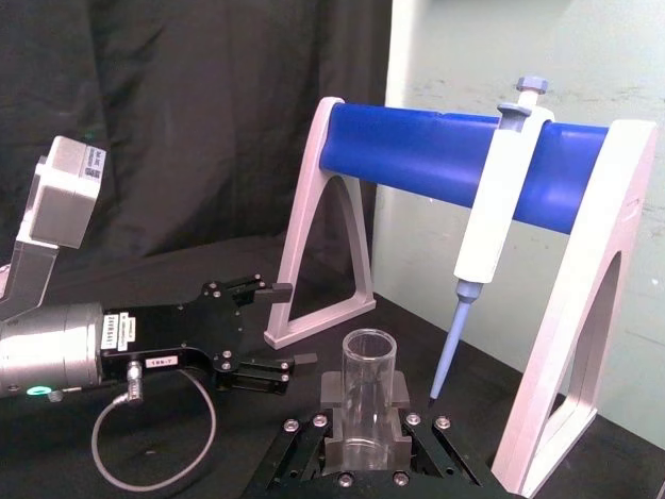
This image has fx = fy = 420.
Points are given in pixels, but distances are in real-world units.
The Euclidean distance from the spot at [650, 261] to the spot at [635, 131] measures 47.0 centimeters.
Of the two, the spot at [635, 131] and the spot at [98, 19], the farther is the spot at [98, 19].
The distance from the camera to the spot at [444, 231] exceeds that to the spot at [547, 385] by 61.0 centimeters.
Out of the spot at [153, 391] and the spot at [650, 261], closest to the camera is the spot at [153, 391].
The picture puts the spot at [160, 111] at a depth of 65.1 centimeters.
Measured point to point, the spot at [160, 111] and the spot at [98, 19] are 13.9 centimeters apart.
